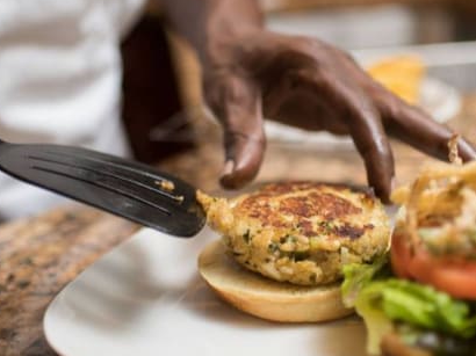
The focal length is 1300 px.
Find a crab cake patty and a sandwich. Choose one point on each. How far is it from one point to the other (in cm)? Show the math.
Crab cake patty: pixel (300, 229), depth: about 70.9 cm
Sandwich: pixel (471, 276), depth: about 61.3 cm
Difference in the image plane: about 7.9 cm
Depth difference = 70.9 - 61.3 = 9.6 cm
Total distance = sqrt(difference in the image plane^2 + depth difference^2) = sqrt(7.9^2 + 9.6^2) = 12.4 cm
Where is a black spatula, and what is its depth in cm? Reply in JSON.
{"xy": [84, 174], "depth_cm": 70.9}
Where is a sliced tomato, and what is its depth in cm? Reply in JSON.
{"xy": [471, 270], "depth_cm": 61.5}
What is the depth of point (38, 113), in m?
0.962
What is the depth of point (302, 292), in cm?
69.2
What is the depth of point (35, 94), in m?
0.964
